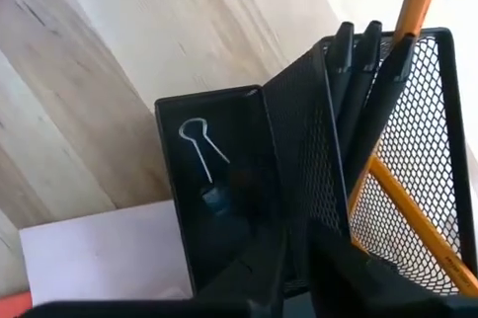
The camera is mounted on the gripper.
Fingertips to the orange eraser: how far?
0.147 metres
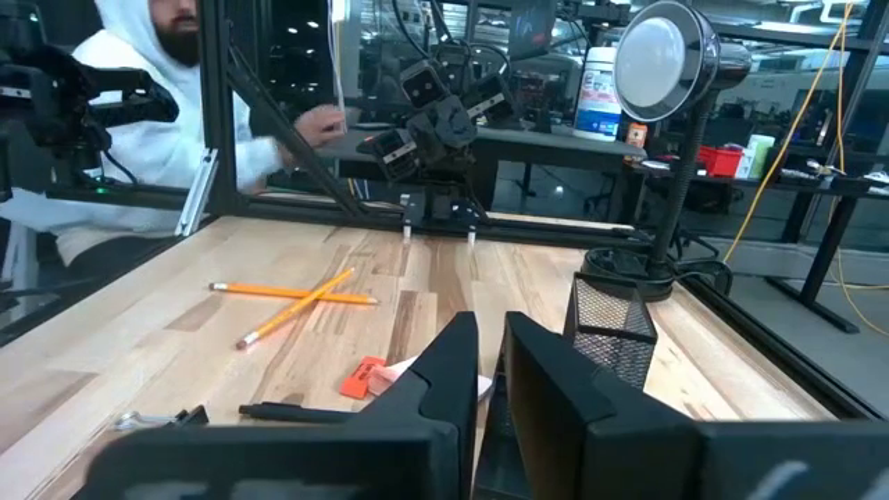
Fingertips to the pencil at (x=288, y=313): how far?
0.386 metres
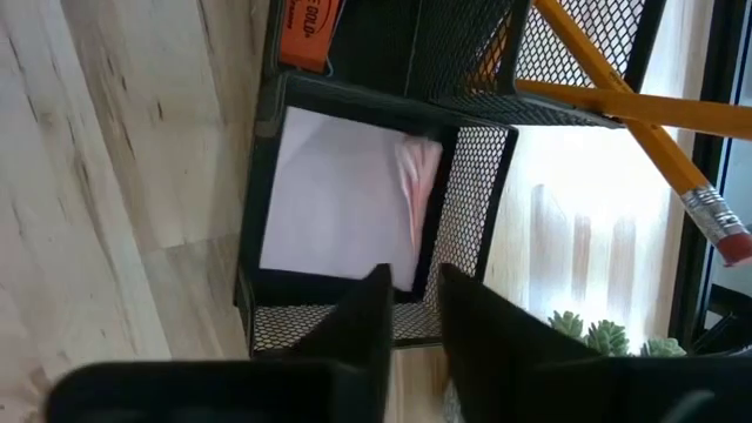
Fingertips to the orange tag: how far?
0.103 metres
